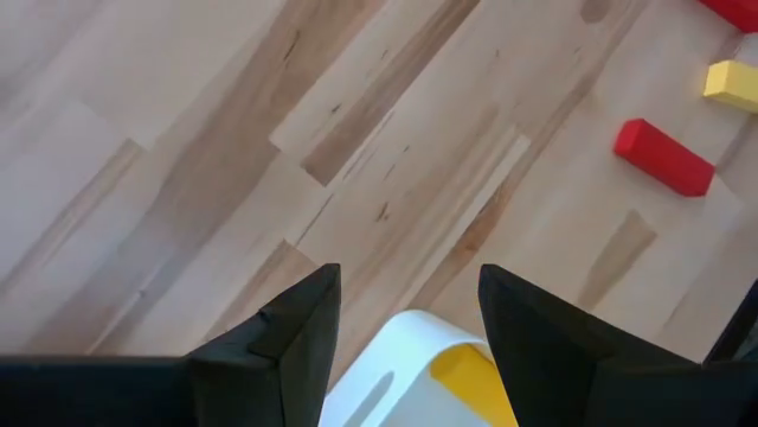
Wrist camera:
> After a 140 millimetres push forward along its pointing axis, is the end effector still shy of the red block near (648,148)? (Y/N)
Y
> What about the yellow block near (732,76), within 600 millimetres of the jaw tips? (Y/N)
Y
> Would you need to slide right to line up with the red block near (648,148)? (Y/N)
Y
